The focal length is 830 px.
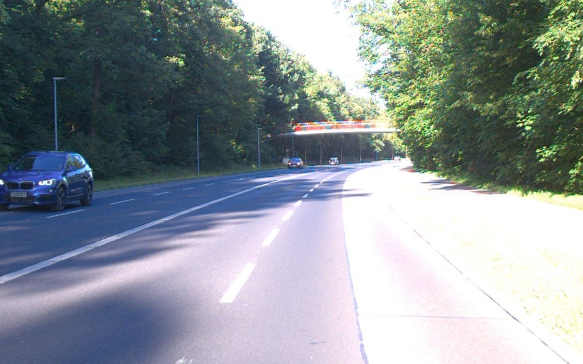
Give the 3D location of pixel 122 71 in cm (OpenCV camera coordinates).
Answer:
(-965, -603, 4806)

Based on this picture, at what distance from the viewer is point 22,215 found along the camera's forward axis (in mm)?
21936

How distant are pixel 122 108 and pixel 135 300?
59.3 m

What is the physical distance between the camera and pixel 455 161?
2270 inches

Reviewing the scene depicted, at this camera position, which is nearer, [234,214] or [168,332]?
[168,332]

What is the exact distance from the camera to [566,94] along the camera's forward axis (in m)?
22.6

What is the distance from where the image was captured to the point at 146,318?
8.04 meters

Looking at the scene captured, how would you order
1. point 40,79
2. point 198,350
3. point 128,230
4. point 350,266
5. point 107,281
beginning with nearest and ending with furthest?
point 198,350, point 107,281, point 350,266, point 128,230, point 40,79

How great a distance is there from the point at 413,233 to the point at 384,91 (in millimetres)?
53637

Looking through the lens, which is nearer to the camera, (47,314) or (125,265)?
(47,314)

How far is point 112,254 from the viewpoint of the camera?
43.5 feet

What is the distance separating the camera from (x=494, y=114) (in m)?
35.2

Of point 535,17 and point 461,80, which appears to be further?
point 461,80

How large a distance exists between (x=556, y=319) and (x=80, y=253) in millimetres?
8138

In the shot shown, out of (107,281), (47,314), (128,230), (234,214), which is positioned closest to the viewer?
(47,314)

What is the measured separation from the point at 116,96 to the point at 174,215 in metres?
46.4

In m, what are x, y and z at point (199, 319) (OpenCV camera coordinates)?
(-0.87, 1.24, 7.96)

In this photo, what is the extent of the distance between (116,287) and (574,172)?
18.7m

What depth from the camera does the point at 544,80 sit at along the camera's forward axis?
23187 millimetres

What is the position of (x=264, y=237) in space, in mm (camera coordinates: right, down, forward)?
(-516, 1007, 16017)

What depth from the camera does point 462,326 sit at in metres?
7.76

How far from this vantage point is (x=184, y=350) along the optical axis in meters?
6.72

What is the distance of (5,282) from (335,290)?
4.04 metres
